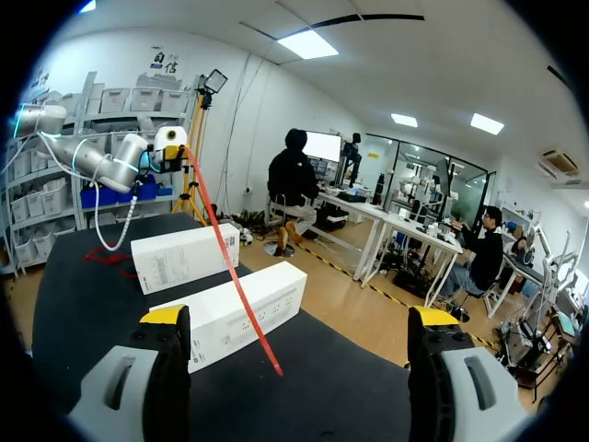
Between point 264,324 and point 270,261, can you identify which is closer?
point 264,324

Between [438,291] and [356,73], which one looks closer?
[438,291]

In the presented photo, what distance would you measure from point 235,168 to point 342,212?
6.712 ft

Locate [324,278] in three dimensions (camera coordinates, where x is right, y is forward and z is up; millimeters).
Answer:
(250, 1899, -535)

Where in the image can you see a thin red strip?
(241, 293)

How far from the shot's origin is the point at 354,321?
54.19 inches

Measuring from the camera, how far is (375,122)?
466.8 cm

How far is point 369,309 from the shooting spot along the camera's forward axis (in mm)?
1535

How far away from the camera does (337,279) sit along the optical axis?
1.931 m

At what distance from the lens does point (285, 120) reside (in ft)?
10.130

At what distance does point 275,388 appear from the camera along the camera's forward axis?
0.735ft

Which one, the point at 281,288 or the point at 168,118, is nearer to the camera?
the point at 281,288

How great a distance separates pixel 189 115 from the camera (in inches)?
64.93

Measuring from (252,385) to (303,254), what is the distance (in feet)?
6.850

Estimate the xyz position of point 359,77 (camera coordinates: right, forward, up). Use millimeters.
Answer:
(998, 2437, 2465)

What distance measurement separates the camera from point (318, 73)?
2618 millimetres

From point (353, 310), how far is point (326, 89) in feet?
13.254

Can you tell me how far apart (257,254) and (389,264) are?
5.581 ft
